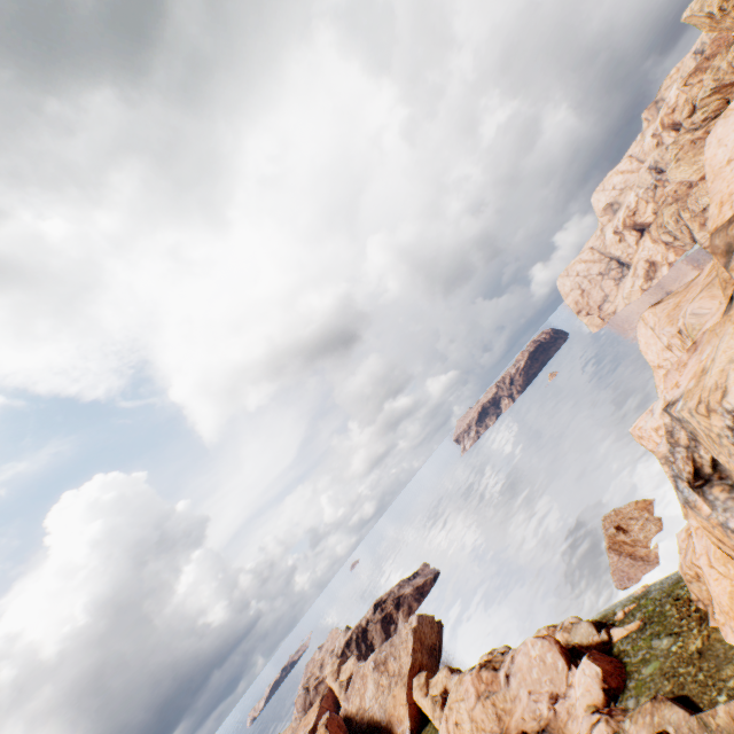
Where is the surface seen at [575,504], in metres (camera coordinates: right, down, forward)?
(39.92, 26.28, 70.38)

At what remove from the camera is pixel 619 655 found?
115 feet

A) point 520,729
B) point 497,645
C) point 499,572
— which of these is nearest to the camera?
point 520,729

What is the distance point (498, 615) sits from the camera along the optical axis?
215ft

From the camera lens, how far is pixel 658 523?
4766 cm

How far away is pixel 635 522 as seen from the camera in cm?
5062

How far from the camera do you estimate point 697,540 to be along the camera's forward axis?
28781 mm

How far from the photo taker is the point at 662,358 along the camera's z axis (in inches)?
1719

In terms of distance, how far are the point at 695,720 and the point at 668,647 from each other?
967 cm

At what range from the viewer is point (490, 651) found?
185 ft

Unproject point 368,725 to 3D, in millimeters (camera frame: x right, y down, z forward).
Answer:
(321, 66833, 68438)

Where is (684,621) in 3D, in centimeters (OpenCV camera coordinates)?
(2779, 2226, 3216)

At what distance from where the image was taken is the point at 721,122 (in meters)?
31.6

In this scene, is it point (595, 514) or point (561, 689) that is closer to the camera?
point (561, 689)

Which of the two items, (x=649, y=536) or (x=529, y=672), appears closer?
(x=529, y=672)

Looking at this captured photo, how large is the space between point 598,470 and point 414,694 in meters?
51.4

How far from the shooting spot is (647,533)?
1892 inches

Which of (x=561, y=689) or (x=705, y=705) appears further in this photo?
(x=561, y=689)

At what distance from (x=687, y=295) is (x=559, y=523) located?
50.8m

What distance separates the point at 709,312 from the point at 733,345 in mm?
20468

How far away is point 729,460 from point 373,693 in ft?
286

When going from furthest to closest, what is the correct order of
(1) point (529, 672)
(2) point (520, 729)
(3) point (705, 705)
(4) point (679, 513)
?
(4) point (679, 513)
(1) point (529, 672)
(2) point (520, 729)
(3) point (705, 705)

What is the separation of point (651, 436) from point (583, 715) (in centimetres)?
2481
